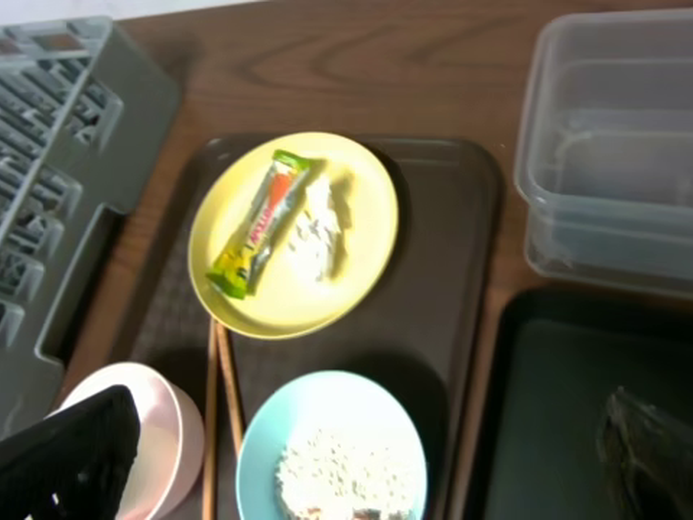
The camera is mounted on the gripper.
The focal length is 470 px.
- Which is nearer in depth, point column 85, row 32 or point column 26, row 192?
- Comparing point column 85, row 32 and point column 26, row 192, the smaller distance from the camera belongs to point column 26, row 192.
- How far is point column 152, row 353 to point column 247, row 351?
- The actual distance between point column 152, row 353 and point column 247, row 351 is close to 92mm.
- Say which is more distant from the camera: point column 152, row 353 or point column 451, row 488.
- Depth comparison of point column 152, row 353 and point column 451, row 488: the farther is point column 152, row 353.
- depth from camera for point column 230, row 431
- The distance between the lens and point column 230, row 431 is 358mm.
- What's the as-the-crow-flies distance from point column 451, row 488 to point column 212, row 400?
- Between point column 451, row 488 and point column 212, row 400, the distance is 189mm.
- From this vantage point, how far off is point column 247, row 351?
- The depth of point column 247, row 351 is 379mm.
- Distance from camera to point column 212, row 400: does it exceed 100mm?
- yep
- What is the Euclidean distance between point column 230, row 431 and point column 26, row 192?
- Point column 26, row 192 lies at a distance from point column 230, row 431 of about 255mm.
